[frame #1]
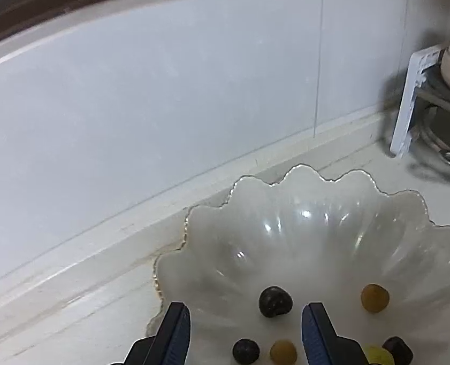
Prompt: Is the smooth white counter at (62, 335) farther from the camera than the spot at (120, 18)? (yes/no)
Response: yes

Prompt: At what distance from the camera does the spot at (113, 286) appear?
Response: Estimated at 32.5 centimetres.

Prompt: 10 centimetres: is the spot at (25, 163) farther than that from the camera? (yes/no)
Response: yes

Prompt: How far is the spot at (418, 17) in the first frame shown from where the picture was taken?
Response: It's 40.6 centimetres away.

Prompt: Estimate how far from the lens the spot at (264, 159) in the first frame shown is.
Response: The depth is 38.6 centimetres.

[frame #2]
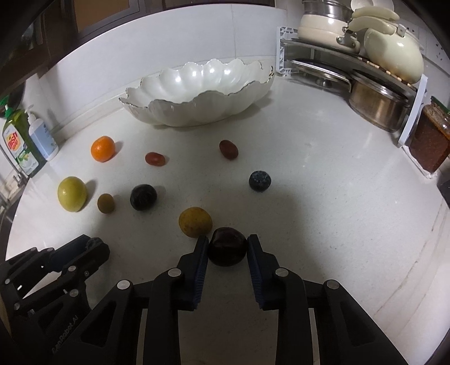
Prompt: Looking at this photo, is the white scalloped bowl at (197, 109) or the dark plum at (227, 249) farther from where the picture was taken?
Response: It's the white scalloped bowl.

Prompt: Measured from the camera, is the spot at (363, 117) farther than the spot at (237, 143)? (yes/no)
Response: yes

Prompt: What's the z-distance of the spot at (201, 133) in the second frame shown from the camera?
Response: That's 24.3 centimetres.

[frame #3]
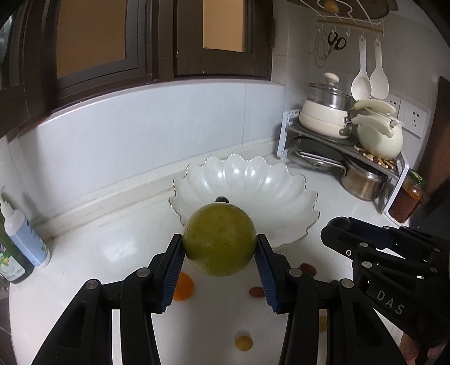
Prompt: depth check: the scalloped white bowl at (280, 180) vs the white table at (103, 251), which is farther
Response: I'd go with the scalloped white bowl.

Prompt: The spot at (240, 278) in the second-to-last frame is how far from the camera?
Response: Roughly 12.2 centimetres.

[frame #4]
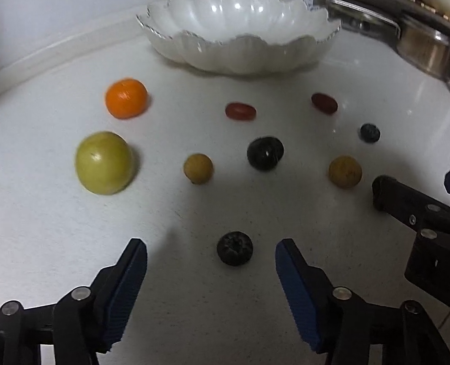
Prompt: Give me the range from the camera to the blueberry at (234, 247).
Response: Somewhere near 15.4 centimetres.

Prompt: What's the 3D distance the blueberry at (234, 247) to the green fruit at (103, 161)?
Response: Roughly 10.7 centimetres in a straight line.

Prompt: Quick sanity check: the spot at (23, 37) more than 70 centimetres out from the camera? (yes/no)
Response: no

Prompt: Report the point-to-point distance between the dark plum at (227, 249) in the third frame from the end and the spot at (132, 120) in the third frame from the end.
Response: Best guess: 35.0 centimetres.

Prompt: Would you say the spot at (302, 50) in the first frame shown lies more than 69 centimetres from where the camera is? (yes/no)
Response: no

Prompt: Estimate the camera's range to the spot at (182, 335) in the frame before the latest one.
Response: Close to 17.6 centimetres.

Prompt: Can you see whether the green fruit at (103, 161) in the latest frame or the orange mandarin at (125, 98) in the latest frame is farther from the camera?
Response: The orange mandarin is deeper.

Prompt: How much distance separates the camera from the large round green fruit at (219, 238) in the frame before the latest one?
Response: The camera is 9.6 centimetres from the large round green fruit at (219, 238) in the frame before the latest one.

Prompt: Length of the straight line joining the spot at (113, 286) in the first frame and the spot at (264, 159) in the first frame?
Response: approx 22.2 centimetres

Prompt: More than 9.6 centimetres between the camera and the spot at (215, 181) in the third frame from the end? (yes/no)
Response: yes

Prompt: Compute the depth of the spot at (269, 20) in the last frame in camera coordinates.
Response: The depth is 38.9 centimetres.

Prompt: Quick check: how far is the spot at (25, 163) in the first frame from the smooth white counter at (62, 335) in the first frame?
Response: They're about 17.7 centimetres apart.

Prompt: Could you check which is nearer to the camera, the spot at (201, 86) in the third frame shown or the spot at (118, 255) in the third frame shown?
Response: Closer: the spot at (118, 255) in the third frame shown

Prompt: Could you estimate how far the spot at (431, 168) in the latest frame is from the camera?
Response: The camera is 21.1 centimetres from the spot at (431, 168) in the latest frame.

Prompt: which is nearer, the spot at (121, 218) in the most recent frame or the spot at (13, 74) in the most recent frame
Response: That would be the spot at (121, 218) in the most recent frame.

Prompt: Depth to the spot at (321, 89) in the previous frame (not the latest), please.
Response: The depth is 40.8 centimetres.

